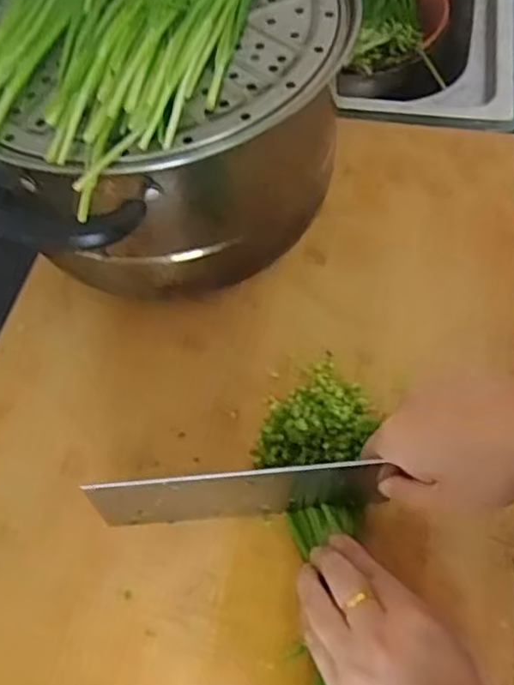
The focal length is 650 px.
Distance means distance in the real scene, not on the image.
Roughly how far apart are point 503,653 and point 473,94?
0.503 meters

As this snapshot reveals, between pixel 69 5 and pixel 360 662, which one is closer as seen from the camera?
pixel 360 662

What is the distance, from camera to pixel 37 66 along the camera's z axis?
395 millimetres

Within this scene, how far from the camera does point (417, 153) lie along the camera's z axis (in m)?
0.567

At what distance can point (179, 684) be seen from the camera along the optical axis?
14.91 inches

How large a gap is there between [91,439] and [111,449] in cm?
1.6

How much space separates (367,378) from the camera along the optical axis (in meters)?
0.467

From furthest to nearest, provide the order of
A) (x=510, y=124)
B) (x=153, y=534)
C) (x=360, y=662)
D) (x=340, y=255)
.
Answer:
(x=510, y=124)
(x=340, y=255)
(x=153, y=534)
(x=360, y=662)

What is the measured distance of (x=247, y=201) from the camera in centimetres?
41.6

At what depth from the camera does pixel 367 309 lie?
49.7cm

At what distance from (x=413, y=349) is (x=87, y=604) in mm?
276

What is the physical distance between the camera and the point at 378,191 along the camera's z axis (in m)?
0.551

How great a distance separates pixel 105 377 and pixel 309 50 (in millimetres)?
265

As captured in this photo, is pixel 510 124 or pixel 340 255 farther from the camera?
pixel 510 124

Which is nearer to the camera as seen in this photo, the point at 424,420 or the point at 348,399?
the point at 424,420

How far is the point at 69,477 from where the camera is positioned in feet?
1.441

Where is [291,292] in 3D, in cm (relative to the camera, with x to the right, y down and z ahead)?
(2.6, -3.9, 50.3)

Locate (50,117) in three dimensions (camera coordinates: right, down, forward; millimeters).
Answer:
(-122, -133, 369)

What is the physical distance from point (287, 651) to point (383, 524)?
0.095 metres

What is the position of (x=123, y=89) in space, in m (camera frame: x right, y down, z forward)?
(-0.073, -0.138, 0.342)

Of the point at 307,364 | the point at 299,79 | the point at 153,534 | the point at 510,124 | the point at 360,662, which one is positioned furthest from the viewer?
the point at 510,124

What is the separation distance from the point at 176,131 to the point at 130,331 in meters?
0.178

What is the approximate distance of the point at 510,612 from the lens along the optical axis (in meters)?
0.388
